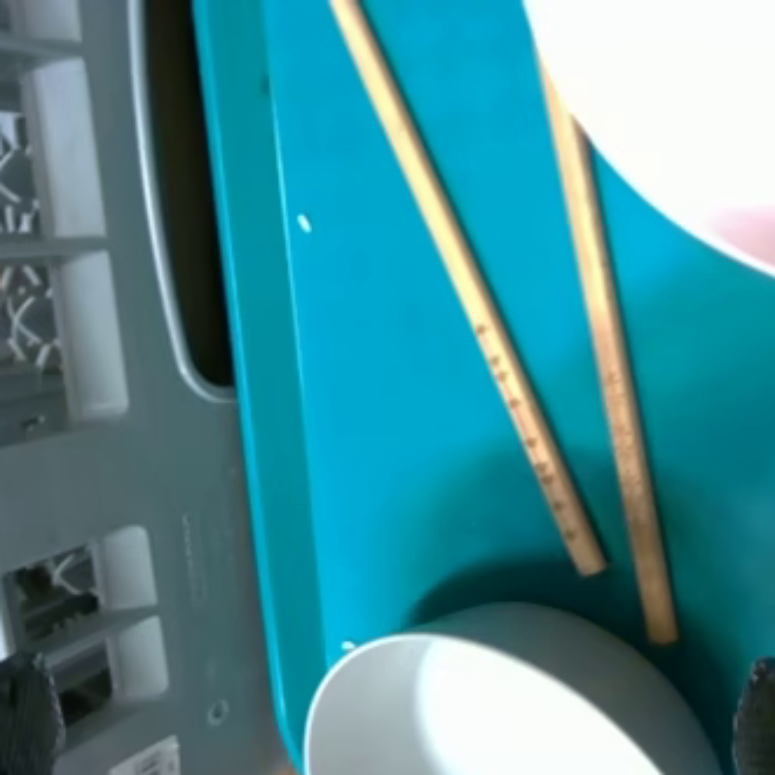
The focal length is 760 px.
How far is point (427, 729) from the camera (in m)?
0.25
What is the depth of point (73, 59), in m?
0.21
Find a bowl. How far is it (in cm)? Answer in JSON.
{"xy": [502, 729], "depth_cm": 23.9}
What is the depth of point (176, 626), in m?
0.25
